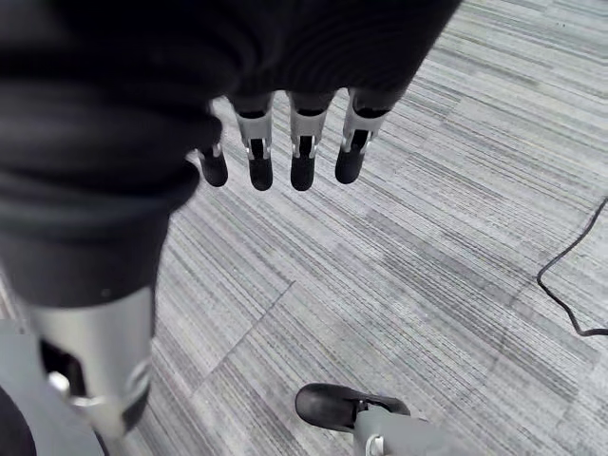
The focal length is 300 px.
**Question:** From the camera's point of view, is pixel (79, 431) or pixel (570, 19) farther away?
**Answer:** pixel (570, 19)

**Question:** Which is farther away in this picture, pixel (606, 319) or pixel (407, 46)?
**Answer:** pixel (606, 319)

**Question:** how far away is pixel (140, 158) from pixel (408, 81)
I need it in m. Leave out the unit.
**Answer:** 0.081

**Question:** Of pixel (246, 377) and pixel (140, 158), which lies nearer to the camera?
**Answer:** pixel (140, 158)

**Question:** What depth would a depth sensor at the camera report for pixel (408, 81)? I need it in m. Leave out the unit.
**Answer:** 0.092

